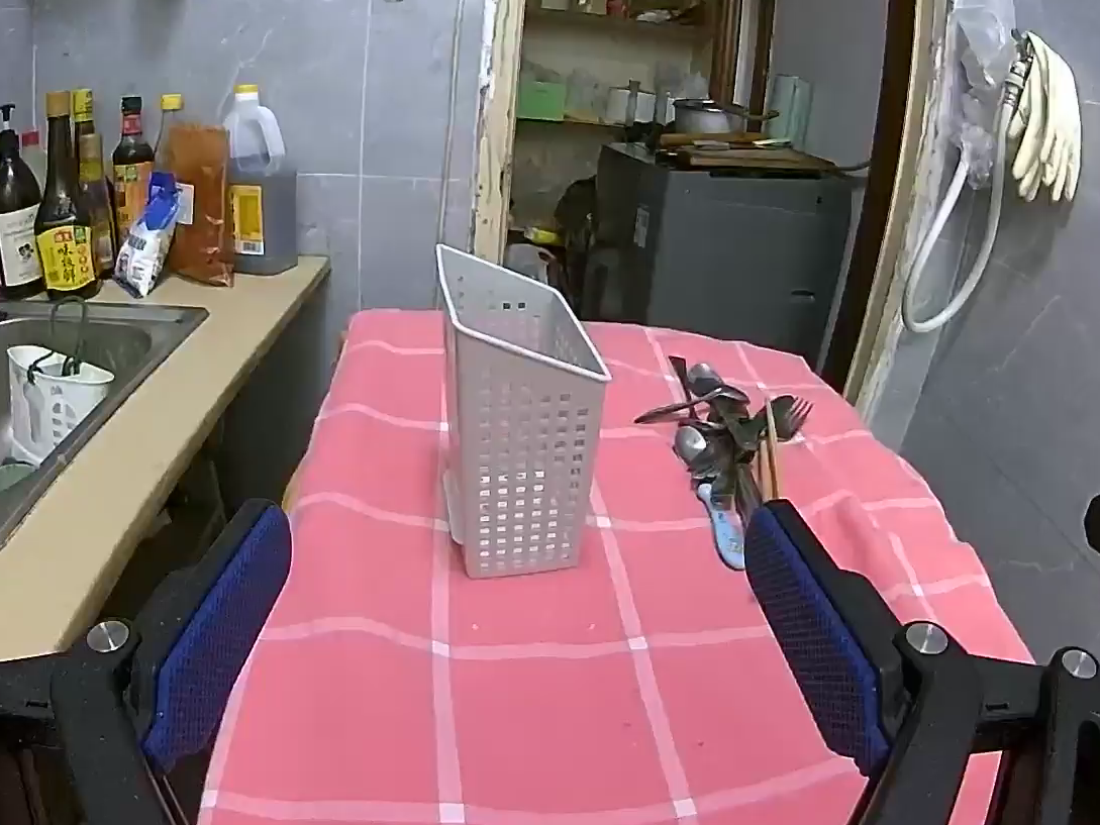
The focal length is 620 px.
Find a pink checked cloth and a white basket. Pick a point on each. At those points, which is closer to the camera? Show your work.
Pink checked cloth: at (584, 766), depth ≈ 22.7 cm
White basket: at (527, 379), depth ≈ 28.3 cm
Compare the depths: 22.7 < 28.3
Closer to the camera: pink checked cloth
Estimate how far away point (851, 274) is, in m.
1.03
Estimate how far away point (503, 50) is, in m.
0.77
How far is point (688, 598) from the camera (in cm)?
33.2
